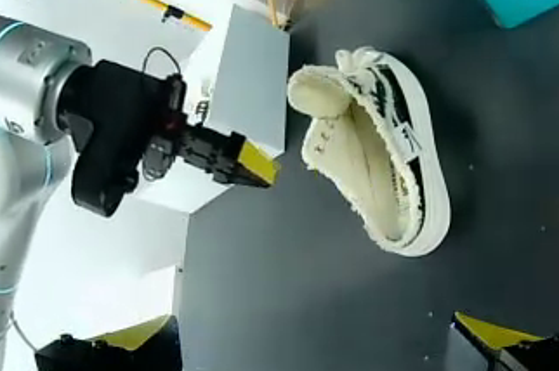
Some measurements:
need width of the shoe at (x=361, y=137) Approx. 123 millimeters.
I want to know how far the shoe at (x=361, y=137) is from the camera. Approx. 376 millimeters.
